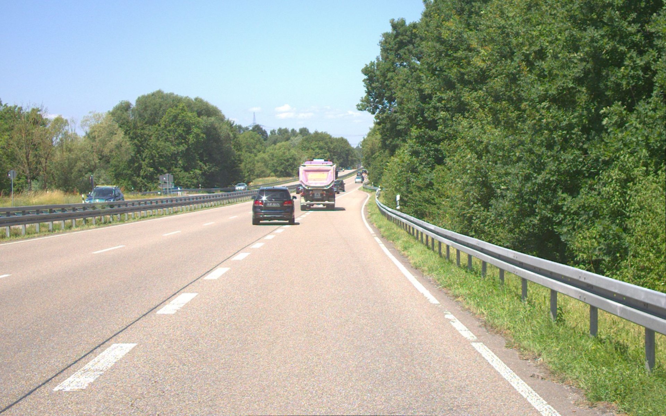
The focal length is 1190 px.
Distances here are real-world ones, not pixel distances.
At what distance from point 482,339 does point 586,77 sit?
11100mm

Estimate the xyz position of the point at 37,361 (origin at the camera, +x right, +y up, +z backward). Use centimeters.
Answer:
(-269, -143, -1090)

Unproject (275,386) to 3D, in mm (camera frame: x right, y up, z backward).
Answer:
(-441, -1445, -9474)

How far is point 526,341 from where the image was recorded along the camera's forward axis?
11775 millimetres

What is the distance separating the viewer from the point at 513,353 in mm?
11414

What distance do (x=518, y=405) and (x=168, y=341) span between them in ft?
15.0

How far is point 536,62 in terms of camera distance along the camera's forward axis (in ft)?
76.7

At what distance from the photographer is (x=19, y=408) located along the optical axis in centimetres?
863

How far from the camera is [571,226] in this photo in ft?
70.4

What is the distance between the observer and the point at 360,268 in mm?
23968

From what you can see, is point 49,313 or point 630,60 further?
point 630,60

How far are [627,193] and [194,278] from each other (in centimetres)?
748

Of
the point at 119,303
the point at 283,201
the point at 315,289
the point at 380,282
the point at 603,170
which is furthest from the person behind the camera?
the point at 283,201

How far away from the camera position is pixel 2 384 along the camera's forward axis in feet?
31.1

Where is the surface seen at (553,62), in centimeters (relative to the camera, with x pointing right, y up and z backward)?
(429, 271, -2288)

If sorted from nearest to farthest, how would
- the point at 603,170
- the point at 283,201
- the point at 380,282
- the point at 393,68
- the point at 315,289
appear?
the point at 315,289, the point at 380,282, the point at 603,170, the point at 283,201, the point at 393,68

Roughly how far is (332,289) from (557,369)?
29.2 feet

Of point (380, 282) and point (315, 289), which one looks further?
point (380, 282)

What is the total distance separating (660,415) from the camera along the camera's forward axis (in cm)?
747

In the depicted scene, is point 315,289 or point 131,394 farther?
point 315,289

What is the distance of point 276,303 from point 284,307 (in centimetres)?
62

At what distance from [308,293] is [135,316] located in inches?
159

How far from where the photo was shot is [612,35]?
824 inches
